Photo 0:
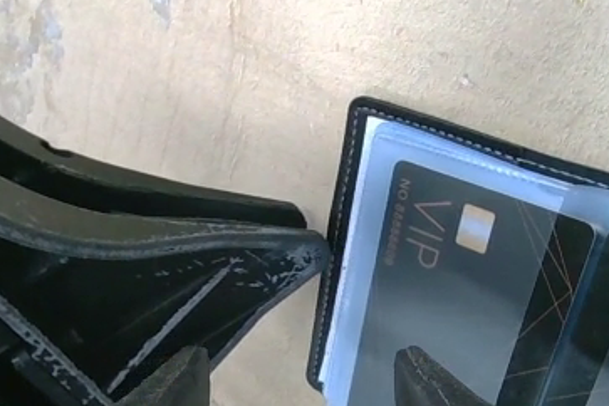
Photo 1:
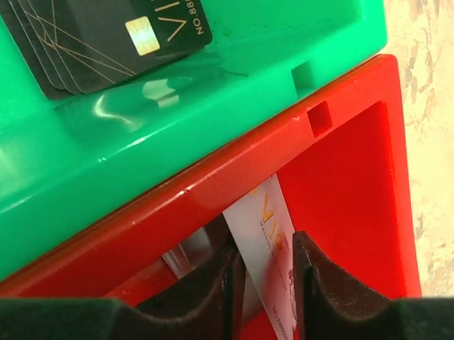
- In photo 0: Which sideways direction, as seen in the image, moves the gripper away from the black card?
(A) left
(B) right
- A
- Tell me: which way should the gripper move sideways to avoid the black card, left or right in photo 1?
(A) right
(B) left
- A
